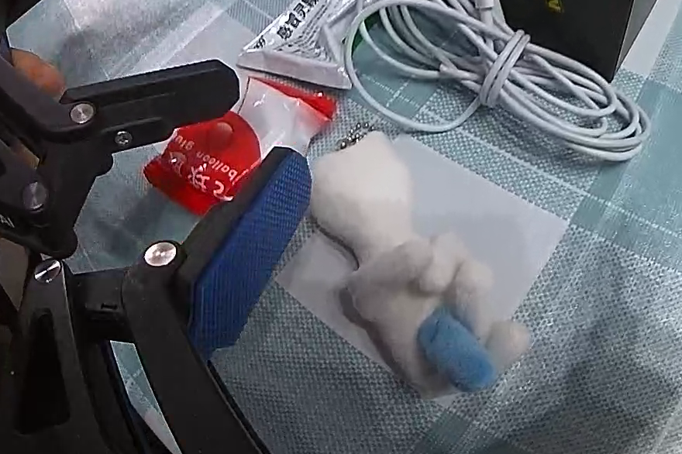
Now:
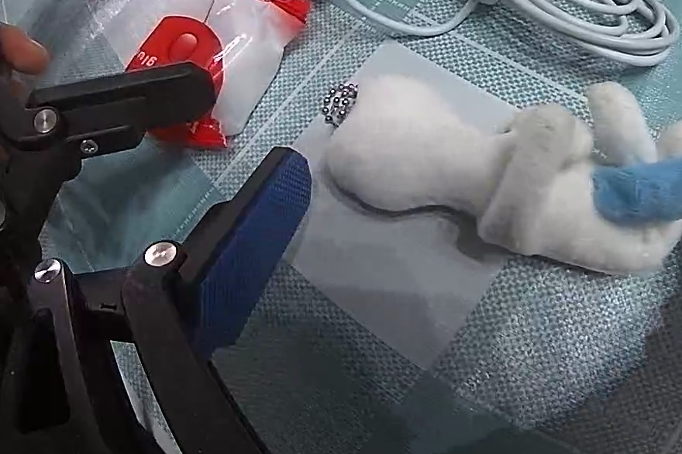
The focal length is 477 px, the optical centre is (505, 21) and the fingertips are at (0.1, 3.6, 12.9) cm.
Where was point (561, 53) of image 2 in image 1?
[551, 147]
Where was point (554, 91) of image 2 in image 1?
[545, 180]
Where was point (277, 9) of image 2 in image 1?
[306, 106]
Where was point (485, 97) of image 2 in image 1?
[488, 185]
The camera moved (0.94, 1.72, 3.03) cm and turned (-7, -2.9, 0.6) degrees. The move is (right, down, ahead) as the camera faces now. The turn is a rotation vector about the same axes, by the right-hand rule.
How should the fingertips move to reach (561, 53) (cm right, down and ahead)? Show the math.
In image 1: (551, 147)
Lens distortion: too large to triangulate
Depth ≈ 16.2 cm
Right of the camera = (x - centre x) × depth / focal length = (561 - 505) × 16.2 / 477 = 1.9 cm
Down from the camera = (y - centre y) × depth / focal length = (53 - 21) × 16.2 / 477 = 1.1 cm
From the fingertips = (right, down, depth) - fingertips = (1.9, 1.1, 16.2) - (0.1, 3.6, 12.9) = (1.8, -2.5, 3.3) cm
Would closing now pinch that exact spot? no
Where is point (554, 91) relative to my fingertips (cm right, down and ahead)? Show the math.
In image 1: (545, 180)
Lens distortion: too large to triangulate
Depth ≈ 15.3 cm
Right of the camera = (x - centre x) × depth / focal length = (554 - 505) × 15.3 / 477 = 1.6 cm
Down from the camera = (y - centre y) × depth / focal length = (91 - 21) × 15.3 / 477 = 2.2 cm
From the fingertips = (right, down, depth) - fingertips = (1.6, 2.2, 15.3) - (0.1, 3.6, 12.9) = (1.5, -1.4, 2.4) cm
Would closing now pinch that exact spot? no
